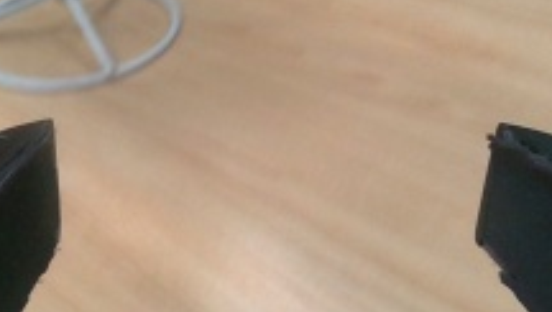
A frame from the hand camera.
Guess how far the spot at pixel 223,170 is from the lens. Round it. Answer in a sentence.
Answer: I'd say 26 centimeters.
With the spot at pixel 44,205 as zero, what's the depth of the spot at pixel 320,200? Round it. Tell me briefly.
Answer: by 16 centimeters
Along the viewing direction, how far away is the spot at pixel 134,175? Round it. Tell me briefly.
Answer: Around 25 centimeters.
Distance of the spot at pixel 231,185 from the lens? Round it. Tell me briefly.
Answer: Approximately 25 centimeters.
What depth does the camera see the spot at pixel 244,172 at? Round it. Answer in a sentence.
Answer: Its depth is about 26 centimeters.
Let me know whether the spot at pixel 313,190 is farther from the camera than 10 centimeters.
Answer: yep
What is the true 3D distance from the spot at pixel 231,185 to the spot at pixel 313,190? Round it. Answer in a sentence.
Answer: I get 4 centimeters.
